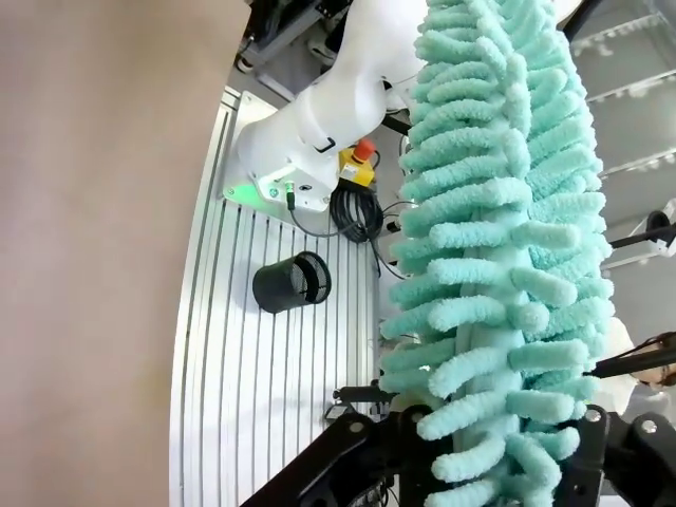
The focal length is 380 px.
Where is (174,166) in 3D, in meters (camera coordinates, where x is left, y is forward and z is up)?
(0.171, 0.347, 0.107)

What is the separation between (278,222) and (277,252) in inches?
2.22

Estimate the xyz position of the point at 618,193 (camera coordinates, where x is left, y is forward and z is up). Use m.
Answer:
(-1.687, 1.905, 0.491)

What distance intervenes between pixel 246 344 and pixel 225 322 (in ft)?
0.163

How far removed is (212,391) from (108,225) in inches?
11.15

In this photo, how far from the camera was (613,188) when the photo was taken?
75.67 inches

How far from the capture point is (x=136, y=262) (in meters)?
0.310

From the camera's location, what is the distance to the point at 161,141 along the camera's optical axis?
1.096 feet

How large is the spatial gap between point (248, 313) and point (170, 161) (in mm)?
276

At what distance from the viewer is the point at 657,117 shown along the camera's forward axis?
5.412 ft

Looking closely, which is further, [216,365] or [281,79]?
[281,79]

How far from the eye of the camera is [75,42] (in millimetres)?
246

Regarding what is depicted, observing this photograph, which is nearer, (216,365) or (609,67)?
(216,365)

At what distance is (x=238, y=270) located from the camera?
0.555 metres

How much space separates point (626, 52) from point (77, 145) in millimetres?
2904

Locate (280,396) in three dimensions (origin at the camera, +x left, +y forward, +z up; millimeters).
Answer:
(104, 582, -197)

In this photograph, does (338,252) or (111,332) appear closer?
(111,332)

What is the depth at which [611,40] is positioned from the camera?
178.7cm

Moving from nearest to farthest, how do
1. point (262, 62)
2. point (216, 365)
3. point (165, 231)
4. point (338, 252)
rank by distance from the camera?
point (165, 231)
point (216, 365)
point (338, 252)
point (262, 62)

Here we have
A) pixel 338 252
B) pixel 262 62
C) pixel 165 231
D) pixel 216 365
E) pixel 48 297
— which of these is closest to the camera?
pixel 48 297

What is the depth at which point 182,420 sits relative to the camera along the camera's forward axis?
1.419 feet

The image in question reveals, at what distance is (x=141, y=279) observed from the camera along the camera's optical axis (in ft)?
1.025

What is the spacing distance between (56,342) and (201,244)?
0.290 metres
